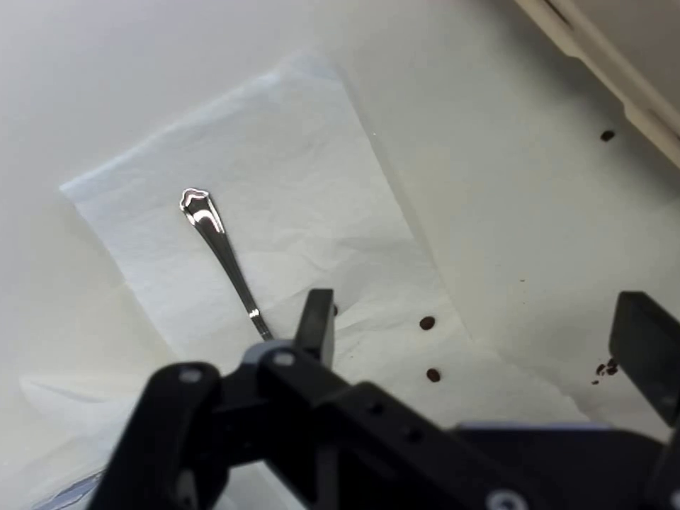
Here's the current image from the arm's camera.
Of the two, point x=428, y=267 and point x=142, y=381, which is closest to the camera? point x=428, y=267
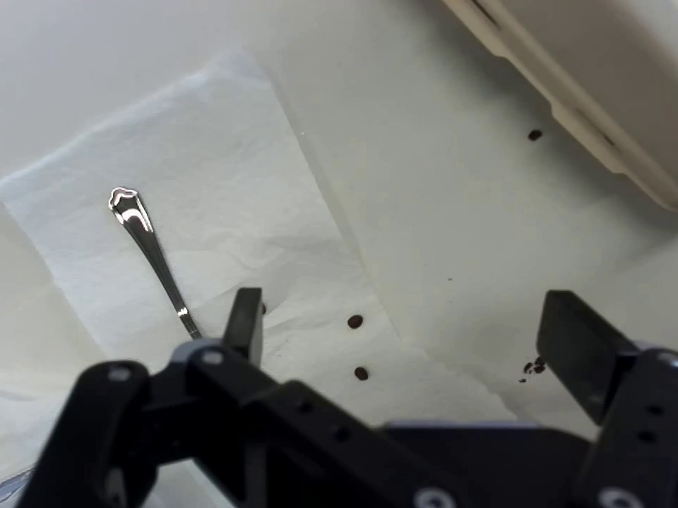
Of the two, point x=262, y=257 and point x=67, y=458, which is closest to the camera? point x=67, y=458
